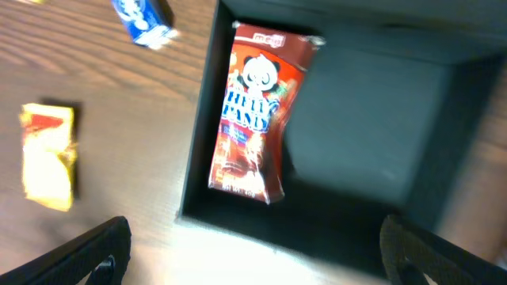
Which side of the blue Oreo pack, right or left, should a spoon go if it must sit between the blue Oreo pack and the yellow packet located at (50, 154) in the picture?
left
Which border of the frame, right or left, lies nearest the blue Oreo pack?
left
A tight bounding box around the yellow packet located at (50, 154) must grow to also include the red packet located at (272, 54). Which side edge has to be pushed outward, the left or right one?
right
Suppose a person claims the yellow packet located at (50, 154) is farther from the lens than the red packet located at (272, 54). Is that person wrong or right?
right
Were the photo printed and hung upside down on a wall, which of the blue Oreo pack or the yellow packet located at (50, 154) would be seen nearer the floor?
the blue Oreo pack
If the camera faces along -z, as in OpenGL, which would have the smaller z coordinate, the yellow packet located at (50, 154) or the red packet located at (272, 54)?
the yellow packet
